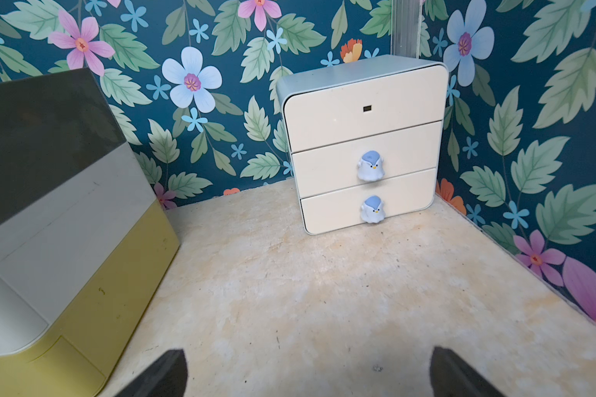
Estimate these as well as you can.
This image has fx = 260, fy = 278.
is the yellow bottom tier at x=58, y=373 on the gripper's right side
no
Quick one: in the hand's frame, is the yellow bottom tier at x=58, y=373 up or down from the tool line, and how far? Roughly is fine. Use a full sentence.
Seen from the wrist camera, the yellow bottom tier at x=58, y=373 sits off the gripper axis vertically, at 11cm down.
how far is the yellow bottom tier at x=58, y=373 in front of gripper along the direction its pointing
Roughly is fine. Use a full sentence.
In the pointing direction, the distance still to close between the jaws and the yellow bottom tier at x=58, y=373 is 7cm.
